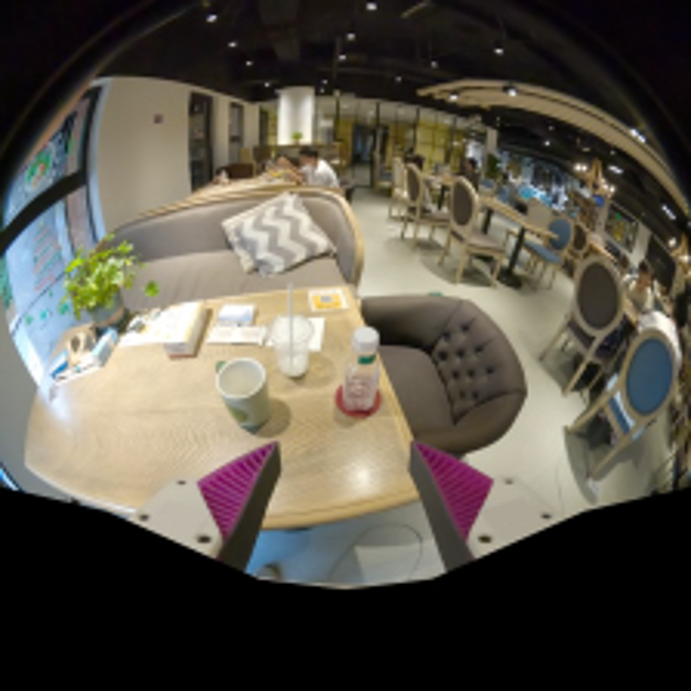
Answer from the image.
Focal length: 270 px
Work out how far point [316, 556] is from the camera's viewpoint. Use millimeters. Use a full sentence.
Judging by eye, point [316, 556] is 810 millimeters from the camera.
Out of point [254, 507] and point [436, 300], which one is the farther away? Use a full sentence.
Between point [254, 507] and point [436, 300], the more distant from the lens is point [436, 300].
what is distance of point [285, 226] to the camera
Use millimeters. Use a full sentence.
Point [285, 226] is at a depth of 1256 millimeters.
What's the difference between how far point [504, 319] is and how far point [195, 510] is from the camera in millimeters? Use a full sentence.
The depth gap between point [195, 510] and the farther point [504, 319] is 1959 millimeters.
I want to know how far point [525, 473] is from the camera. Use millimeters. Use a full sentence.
The range from the camera to point [525, 473] is 1049 millimeters.
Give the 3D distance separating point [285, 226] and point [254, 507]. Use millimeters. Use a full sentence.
The segment joining point [285, 226] and point [254, 507] has a length of 1366 millimeters.
